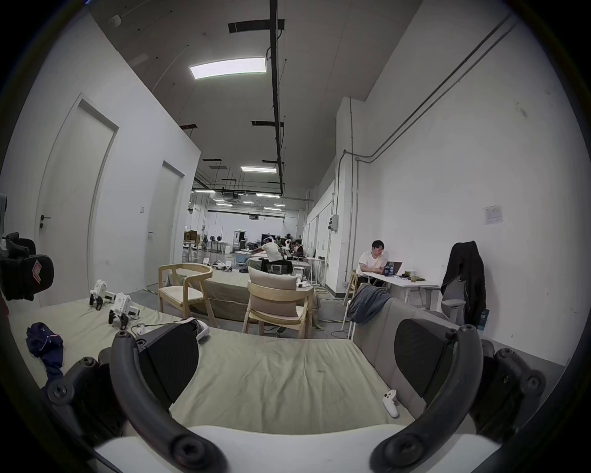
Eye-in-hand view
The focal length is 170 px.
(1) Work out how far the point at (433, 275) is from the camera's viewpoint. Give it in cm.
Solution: 167.1 cm.
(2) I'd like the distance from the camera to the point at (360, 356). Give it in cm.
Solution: 77.3 cm.
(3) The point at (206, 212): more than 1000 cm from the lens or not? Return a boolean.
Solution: False
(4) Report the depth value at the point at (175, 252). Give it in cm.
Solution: 314.9 cm.
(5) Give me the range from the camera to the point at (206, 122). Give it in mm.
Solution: 5085 mm.
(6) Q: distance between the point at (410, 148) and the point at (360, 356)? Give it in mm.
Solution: 2927 mm.
